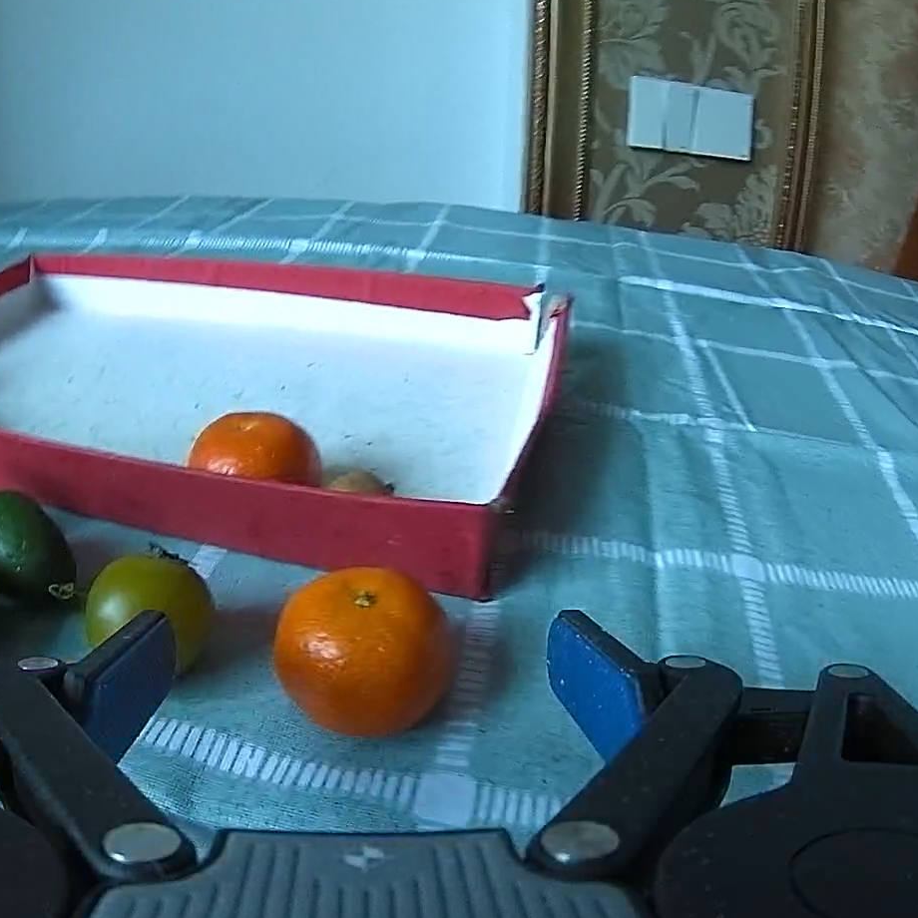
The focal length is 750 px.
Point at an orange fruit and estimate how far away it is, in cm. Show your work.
Position in the image: (361, 651)
Edge pixels: (272, 652), (453, 652)
Size in the image = 453 - 272 = 181 px
Physical size ≈ 4.2 cm
Depth = focal length * physical size / size in the image = 750 * 4.2 / 181 = 17.4 cm
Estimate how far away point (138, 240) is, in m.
0.573
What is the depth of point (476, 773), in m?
0.164
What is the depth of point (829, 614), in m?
0.205
